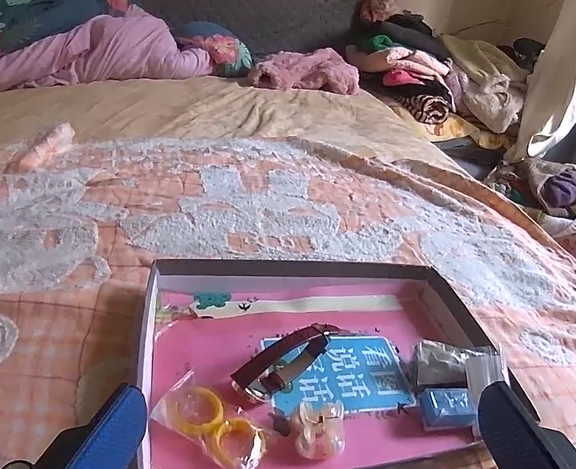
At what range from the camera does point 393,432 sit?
0.284 metres

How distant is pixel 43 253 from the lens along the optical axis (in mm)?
407

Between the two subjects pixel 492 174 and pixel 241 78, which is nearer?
pixel 241 78

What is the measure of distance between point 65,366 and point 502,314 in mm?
462

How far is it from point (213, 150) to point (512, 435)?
714 mm

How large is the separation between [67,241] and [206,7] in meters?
1.706

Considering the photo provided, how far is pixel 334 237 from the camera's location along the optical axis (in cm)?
54.1

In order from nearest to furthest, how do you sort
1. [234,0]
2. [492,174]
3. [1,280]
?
[1,280]
[492,174]
[234,0]

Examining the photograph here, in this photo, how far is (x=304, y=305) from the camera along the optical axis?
40.6 centimetres

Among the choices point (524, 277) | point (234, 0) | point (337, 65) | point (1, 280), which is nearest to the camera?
point (1, 280)

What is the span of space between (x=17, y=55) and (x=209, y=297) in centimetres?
129.4

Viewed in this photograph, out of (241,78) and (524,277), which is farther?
(241,78)

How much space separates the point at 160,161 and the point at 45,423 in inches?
19.86

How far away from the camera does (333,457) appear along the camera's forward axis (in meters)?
0.258

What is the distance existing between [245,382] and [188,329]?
9.7 cm

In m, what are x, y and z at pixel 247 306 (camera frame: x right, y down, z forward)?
(-0.039, 0.069, 0.392)

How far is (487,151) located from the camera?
166.6 centimetres

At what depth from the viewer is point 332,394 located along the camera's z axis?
309 millimetres

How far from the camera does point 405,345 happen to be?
376mm

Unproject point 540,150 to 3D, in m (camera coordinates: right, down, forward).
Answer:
(1.097, -0.396, 1.542)

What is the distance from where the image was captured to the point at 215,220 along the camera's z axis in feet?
1.693

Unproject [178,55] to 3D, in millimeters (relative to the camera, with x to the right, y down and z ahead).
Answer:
(-398, -649, 1359)

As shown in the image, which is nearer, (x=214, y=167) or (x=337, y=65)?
(x=214, y=167)
